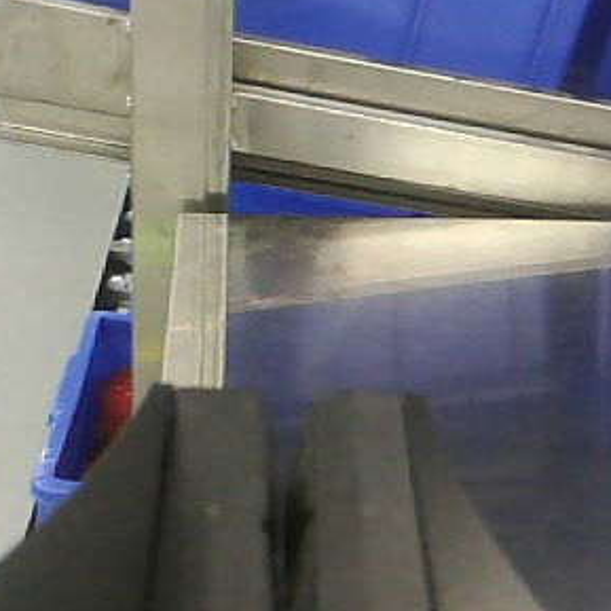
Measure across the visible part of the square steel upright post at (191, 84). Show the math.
Real size ≈ 5.8 cm
Endpoints: (134, 84), (231, 84)
Apparent size = 231 − 134 = 97 px
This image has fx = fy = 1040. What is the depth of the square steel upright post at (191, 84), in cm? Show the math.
Depth = focal length × real size ÷ apparent size = 1040 × 5.8 ÷ 97 = 62.2 cm
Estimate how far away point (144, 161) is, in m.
0.643
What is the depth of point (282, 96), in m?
0.657
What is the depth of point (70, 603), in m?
0.077
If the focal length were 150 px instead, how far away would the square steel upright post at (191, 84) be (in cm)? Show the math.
Depth = focal length × real size ÷ apparent size = 150 × 5.8 ÷ 97 = 9.0 cm
